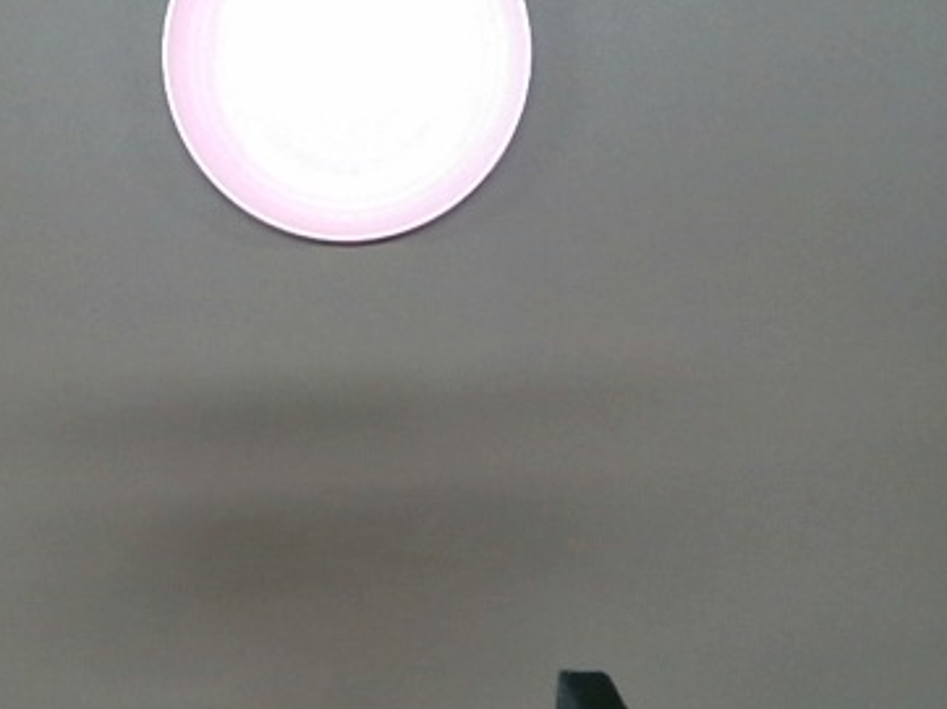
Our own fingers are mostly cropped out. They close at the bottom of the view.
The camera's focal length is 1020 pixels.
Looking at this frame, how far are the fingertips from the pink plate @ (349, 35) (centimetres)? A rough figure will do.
44 centimetres.
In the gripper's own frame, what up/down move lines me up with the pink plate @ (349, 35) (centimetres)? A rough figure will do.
Up 18 centimetres.
